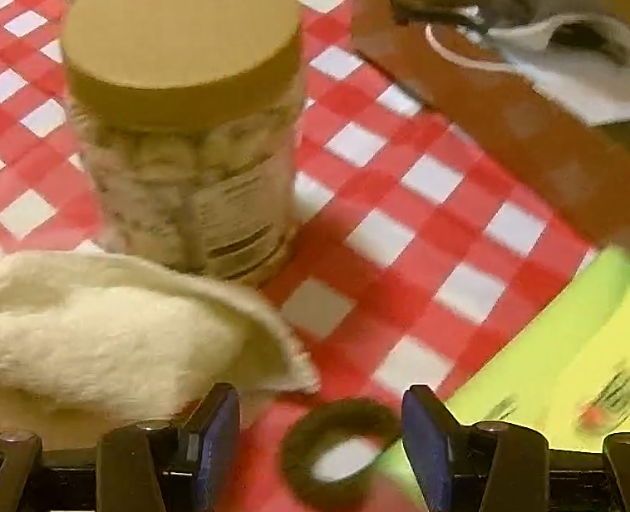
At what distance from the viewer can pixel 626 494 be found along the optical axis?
0.07 metres

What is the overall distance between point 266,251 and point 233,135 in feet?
0.27

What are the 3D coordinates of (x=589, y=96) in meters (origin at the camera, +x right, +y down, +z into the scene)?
(0.166, -0.097, 0.341)

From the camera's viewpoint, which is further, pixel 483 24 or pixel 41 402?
pixel 483 24

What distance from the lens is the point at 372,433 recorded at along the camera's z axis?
0.26m

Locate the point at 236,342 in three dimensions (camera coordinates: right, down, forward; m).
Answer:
(-0.030, 0.033, 0.232)

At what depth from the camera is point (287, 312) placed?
294mm

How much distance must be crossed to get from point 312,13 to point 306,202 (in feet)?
0.61

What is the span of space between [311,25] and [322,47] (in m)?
0.03

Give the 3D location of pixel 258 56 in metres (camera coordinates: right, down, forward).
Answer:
(-0.019, -0.067, 0.202)

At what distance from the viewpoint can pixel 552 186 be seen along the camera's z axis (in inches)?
12.91

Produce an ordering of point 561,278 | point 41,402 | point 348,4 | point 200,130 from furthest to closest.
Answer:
point 348,4 → point 561,278 → point 200,130 → point 41,402

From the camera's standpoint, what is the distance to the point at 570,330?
0.20 m

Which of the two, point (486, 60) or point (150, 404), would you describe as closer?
point (150, 404)

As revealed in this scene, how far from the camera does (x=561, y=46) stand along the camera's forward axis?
1.217 feet

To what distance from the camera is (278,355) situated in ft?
0.82

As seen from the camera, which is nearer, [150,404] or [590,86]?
[150,404]

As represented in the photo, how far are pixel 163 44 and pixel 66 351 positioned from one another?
10.9 cm

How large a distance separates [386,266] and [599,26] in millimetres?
224

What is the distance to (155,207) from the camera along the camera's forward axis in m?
0.24

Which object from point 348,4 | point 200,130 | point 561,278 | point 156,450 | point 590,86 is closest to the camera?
point 156,450

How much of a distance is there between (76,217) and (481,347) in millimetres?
223

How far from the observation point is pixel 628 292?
20.8 centimetres
